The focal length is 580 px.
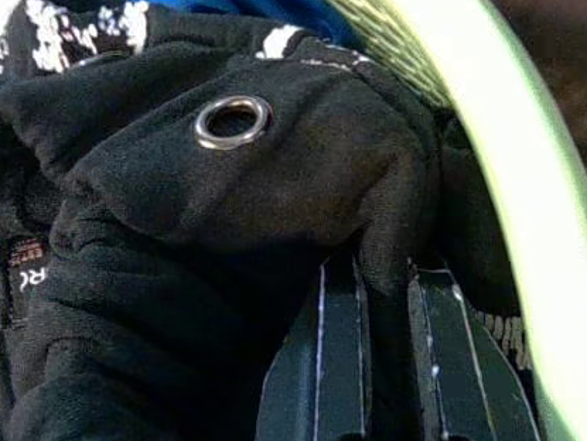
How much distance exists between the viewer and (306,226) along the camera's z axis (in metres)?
0.093

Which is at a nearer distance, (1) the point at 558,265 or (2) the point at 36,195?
(1) the point at 558,265

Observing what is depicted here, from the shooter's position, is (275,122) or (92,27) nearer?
(275,122)

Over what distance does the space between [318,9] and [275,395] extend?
87 millimetres

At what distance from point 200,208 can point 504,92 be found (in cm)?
5.1

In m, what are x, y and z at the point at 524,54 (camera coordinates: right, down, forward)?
(0.033, -0.024, 0.080)

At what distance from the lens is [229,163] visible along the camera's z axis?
0.093m

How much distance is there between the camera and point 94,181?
99mm

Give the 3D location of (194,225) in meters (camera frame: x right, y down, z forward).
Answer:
(-0.016, 0.001, 0.097)

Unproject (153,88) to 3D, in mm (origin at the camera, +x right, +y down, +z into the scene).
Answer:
(-27, -25, 111)

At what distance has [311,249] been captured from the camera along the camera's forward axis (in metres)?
0.096

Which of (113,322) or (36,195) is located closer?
(113,322)

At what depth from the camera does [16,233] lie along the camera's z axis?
0.455 feet

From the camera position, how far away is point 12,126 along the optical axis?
4.44 inches

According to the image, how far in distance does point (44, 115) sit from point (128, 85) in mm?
16

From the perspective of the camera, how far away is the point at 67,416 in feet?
0.287

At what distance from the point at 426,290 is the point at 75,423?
5.4 cm

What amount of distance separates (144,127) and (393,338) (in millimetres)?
56

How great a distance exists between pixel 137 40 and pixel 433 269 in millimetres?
80

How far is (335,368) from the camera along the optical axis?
0.240ft

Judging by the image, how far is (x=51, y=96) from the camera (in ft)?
0.357
